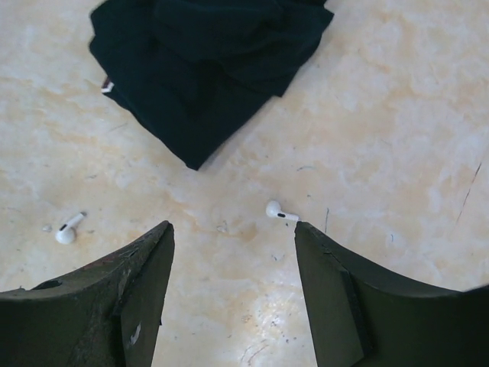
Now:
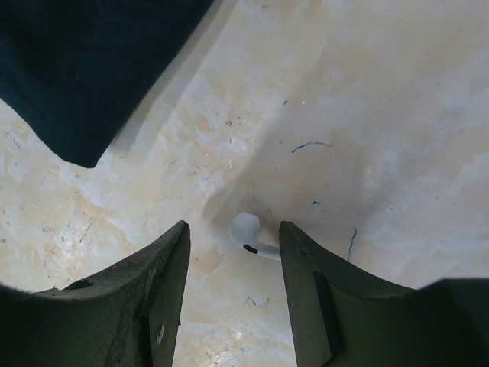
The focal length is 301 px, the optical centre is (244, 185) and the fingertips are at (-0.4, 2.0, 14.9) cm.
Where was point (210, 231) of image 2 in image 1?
[251, 214]
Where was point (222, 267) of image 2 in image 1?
[257, 237]
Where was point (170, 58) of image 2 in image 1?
[244, 121]
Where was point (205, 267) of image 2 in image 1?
[246, 238]
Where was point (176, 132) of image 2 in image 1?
[238, 160]
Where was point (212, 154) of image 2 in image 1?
[256, 171]
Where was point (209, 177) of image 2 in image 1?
[254, 183]
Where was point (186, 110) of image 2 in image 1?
[244, 149]
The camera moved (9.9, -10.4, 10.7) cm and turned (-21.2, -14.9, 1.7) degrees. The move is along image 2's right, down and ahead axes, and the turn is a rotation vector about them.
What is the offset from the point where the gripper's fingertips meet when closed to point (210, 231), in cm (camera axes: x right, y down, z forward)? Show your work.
Same point in image 1: (251, 214)
Lens distortion: small
Without the rotation = (251, 214) rotated by (21.2, 14.9, -1.7) degrees = (333, 97)
Shift in y = 97 - 231 = -134 px
Pixels from centre = 97 - 185 = -88 px
Depth = (focal length * move down - pixels from centre * move ahead) / shift = (301 * (-10.4) - (-88) * 10.7) / (-134) = (-3130.4 - (-941.6)) / (-134) = -2188.8 / (-134) = 16.3 cm
Right of the camera = (x - centre x) * depth / focal length = (210 - 244) * 16.3 / 301 = -1.8 cm
Down from the camera = (y - centre y) * depth / focal length = (231 - 185) * 16.3 / 301 = 2.5 cm
From the fingertips = (right, down, depth) - fingertips = (-1.8, 2.5, 16.3) - (-0.4, 2.0, 14.9) = (-1.4, 0.5, 1.4) cm
Between the fingers? maybe
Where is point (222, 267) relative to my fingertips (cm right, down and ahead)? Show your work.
Same point in image 1: (257, 237)
Lens distortion: small
Without the rotation = (257, 237) rotated by (21.2, 14.9, -1.7) degrees = (339, 122)
Shift in y = 122 - 267 = -145 px
Pixels from centre = 122 - 185 = -63 px
Depth = (focal length * move down - pixels from centre * move ahead) / shift = (301 * (-10.4) - (-63) * 10.7) / (-145) = (-3130.4 - (-674.1)) / (-145) = -2456.3 / (-145) = 16.9 cm
Right of the camera = (x - centre x) * depth / focal length = (222 - 244) * 16.9 / 301 = -1.2 cm
Down from the camera = (y - centre y) * depth / focal length = (267 - 185) * 16.9 / 301 = 4.6 cm
From the fingertips = (right, down, depth) - fingertips = (-1.2, 4.6, 16.9) - (-0.4, 2.0, 14.9) = (-0.8, 2.6, 2.0) cm
Between the fingers? no
